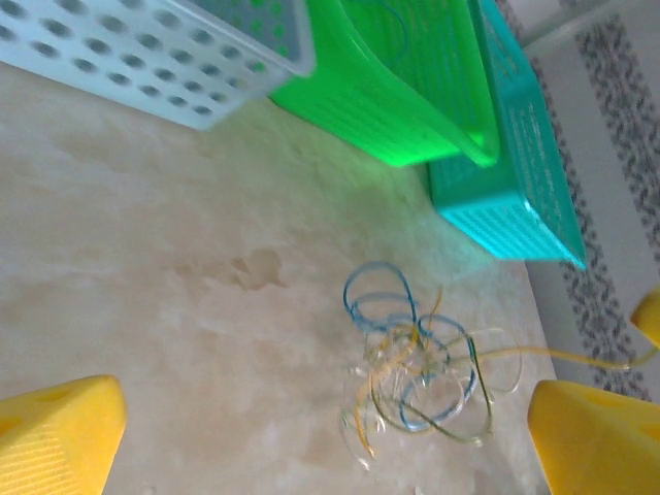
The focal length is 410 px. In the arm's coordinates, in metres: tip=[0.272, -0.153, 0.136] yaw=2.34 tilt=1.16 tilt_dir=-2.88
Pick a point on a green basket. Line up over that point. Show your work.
Green basket: pixel (397, 87)
Spot straight below the gripper: (105, 421)
Error right in the image ≈ 0.083 m
Error up in the image ≈ 0.188 m
Image right, in the arm's axes = (cos(yaw), sin(yaw)) = (cos(2.34), sin(2.34)) = (-0.696, 0.718)
Image up, in the arm's axes = (-sin(yaw), cos(yaw)) = (-0.718, -0.696)
Move = error right · image right + error up · image up = 0.083 · (-0.696, 0.718) + 0.188 · (-0.718, -0.696) = (-0.193, -0.071) m
Goal = tip + move = (0.272, -0.153) + (-0.193, -0.071) = (0.079, -0.224) m
Length of the move = √((-0.193)² + (-0.071)²) = 0.206 m
Lined up before moving (within 0.02 m)? 0.206 ≥ 0.02, so no
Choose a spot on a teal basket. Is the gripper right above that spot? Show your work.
Teal basket: pixel (512, 205)
Spot straight below the gripper: (105, 421)
Error right in the image ≈ 0.300 m
Error up in the image ≈ 0.212 m
Image right, in the arm's axes = (cos(yaw), sin(yaw)) = (cos(2.34), sin(2.34)) = (-0.696, 0.718)
Image up, in the arm's axes = (-sin(yaw), cos(yaw)) = (-0.718, -0.696)
Move = error right · image right + error up · image up = 0.300 · (-0.696, 0.718) + 0.212 · (-0.718, -0.696) = (-0.361, 0.068) m
Goal = tip + move = (0.272, -0.153) + (-0.361, 0.068) = (-0.089, -0.085) m
Length of the move = √((-0.361)² + 0.068²) = 0.367 m
Lined up (within 0.02 m)? 0.367 ≥ 0.02, so no
